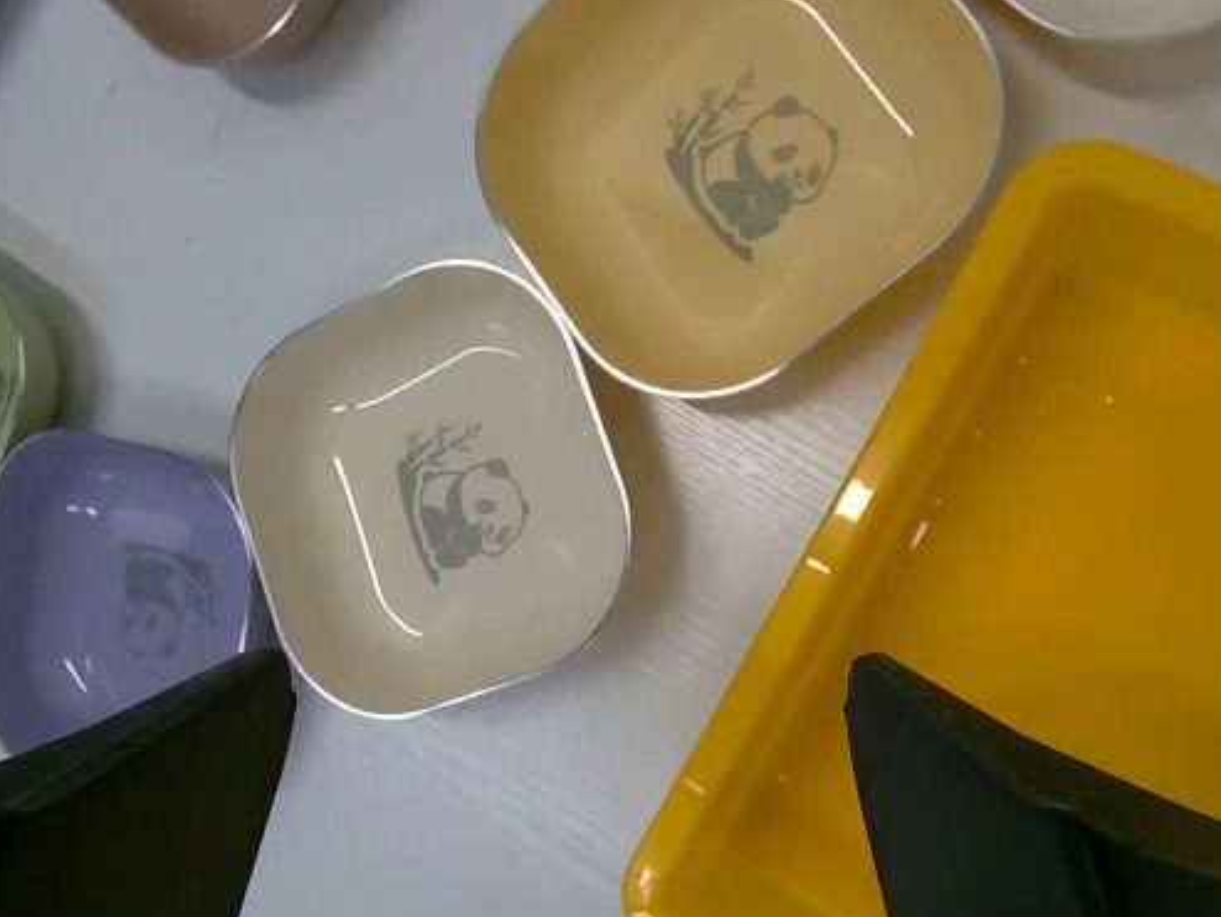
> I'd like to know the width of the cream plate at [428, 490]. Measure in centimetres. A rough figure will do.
approx. 14 cm
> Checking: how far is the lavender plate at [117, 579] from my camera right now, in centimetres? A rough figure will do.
approx. 42 cm
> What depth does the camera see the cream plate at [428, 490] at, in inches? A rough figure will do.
approx. 14 in
